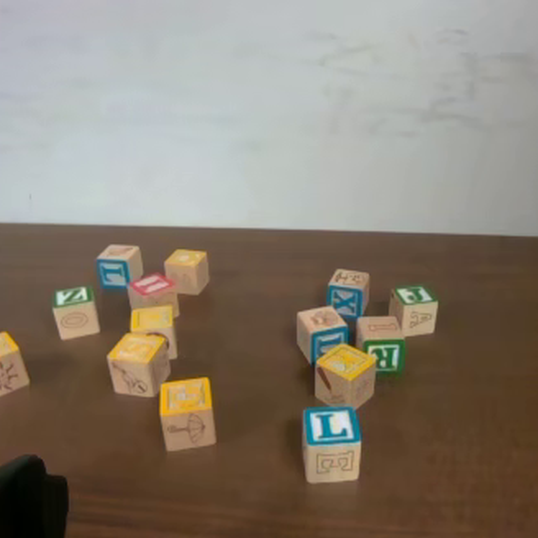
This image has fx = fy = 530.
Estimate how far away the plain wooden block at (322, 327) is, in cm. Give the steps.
Physical span: about 3.9 cm
Edge pixels: (297, 344), (338, 317)
Span in pixels = sqrt((338 - 297)^2 + (344 - 317)^2) = 49 px
Distance from the camera = focal length * physical span / span in pixels = 530 * 3.9 / 49 = 42.2 cm
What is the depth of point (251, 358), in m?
0.416
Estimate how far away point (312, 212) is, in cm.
63.4
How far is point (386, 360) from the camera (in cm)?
39.5
